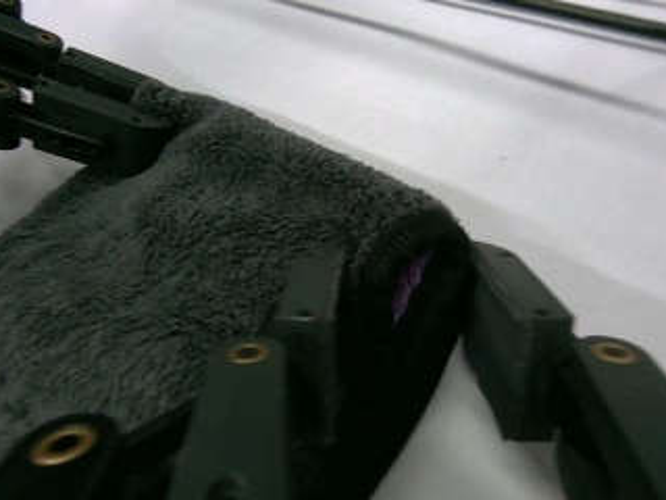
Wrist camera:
Prompt: Is the towel near column 383, row 259 more remote from the camera than point column 119, row 171?
Response: no

Prompt: how much farther is point column 471, row 265 compared to point column 598, row 390
Response: 0.031 metres

Prompt: Tell me how far into the scene point column 379, row 336 sits, measured from the camera.
Response: 0.085 metres

Prompt: please estimate depth for point column 506, row 265
Response: 0.082 metres

Prompt: the depth at point column 180, row 338?
Response: 0.095 metres

Prompt: How far is the towel near column 383, row 259 away from point column 180, row 338?
Response: 0.045 metres

Prompt: What depth does the camera see point column 515, row 455 at?
Response: 0.092 metres

